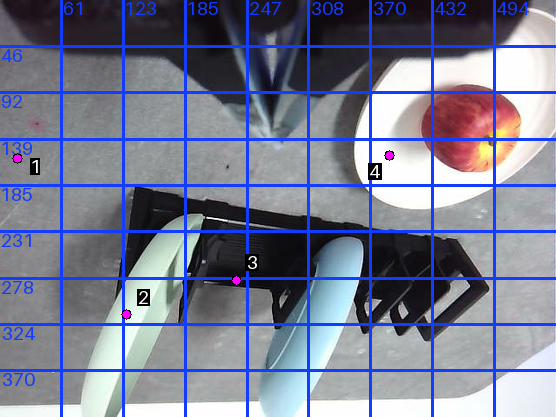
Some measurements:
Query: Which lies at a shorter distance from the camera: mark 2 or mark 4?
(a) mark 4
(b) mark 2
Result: b
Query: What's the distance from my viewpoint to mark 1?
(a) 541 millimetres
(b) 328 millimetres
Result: b
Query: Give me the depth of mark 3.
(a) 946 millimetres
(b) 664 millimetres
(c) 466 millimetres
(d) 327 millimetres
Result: c
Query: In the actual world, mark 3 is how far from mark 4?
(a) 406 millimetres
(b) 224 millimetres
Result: b
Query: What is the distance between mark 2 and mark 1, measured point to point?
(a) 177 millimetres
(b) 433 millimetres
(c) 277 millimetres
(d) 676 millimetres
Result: a
